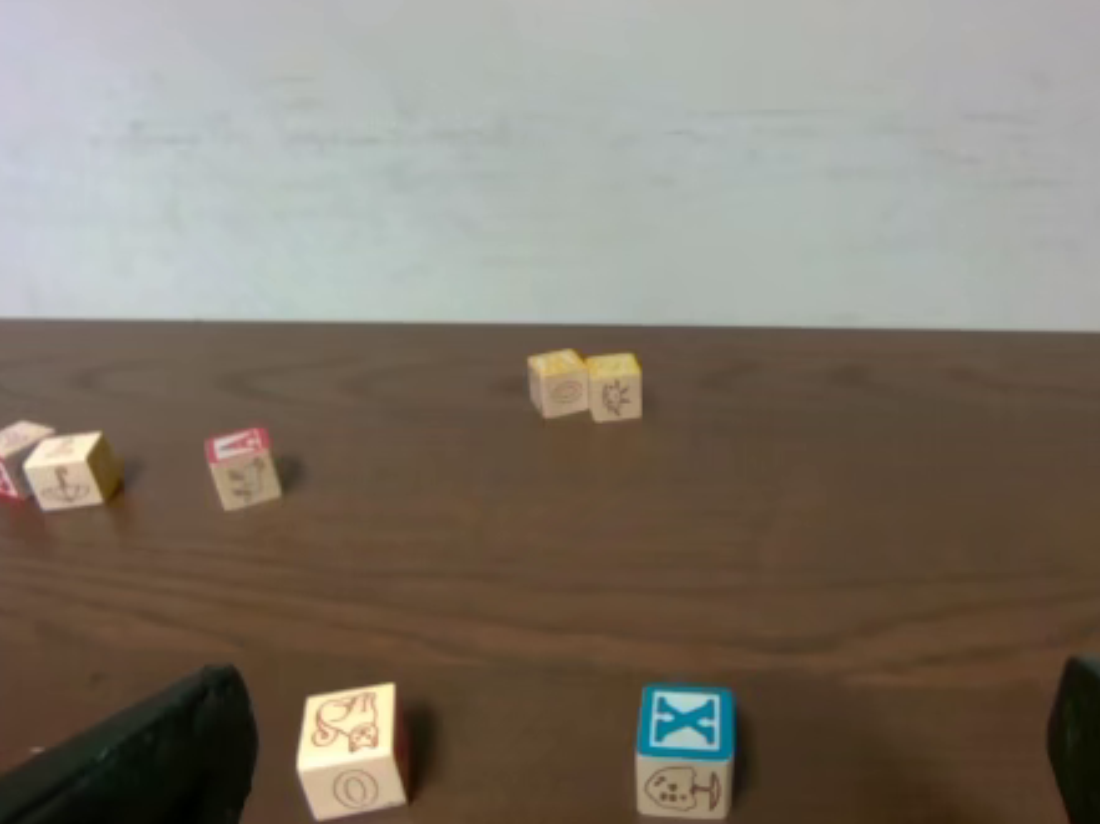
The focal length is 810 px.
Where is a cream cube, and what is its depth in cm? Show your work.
Position in the image: (75, 471)
Edges: (68, 437), (78, 506)
Apparent size = sqrt((78 - 68)^2 + (506 - 437)^2) = 70 px
Real size: about 3.6 cm
Distance = focal length * real size / apparent size = 810 * 3.6 / 70 = 41.7 cm
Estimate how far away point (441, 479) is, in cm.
44.3
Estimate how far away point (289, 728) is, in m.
0.300
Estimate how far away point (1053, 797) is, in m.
0.270
